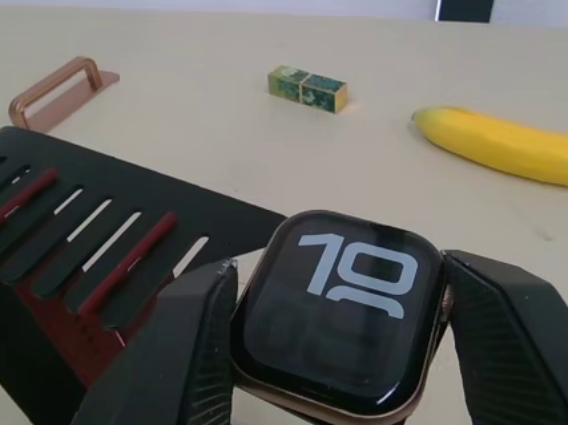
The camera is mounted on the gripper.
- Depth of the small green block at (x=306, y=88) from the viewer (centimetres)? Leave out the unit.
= 46.8
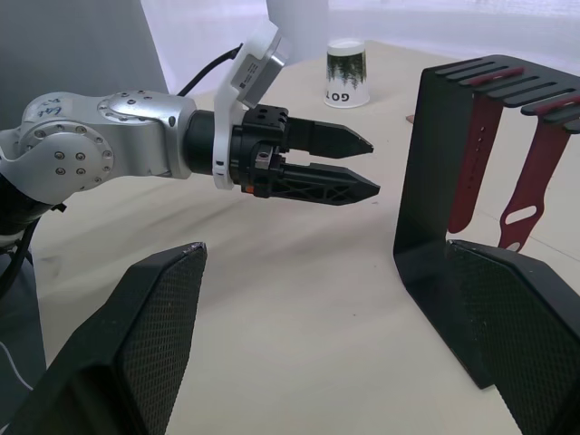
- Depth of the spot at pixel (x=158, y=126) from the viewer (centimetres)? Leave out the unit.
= 24.4
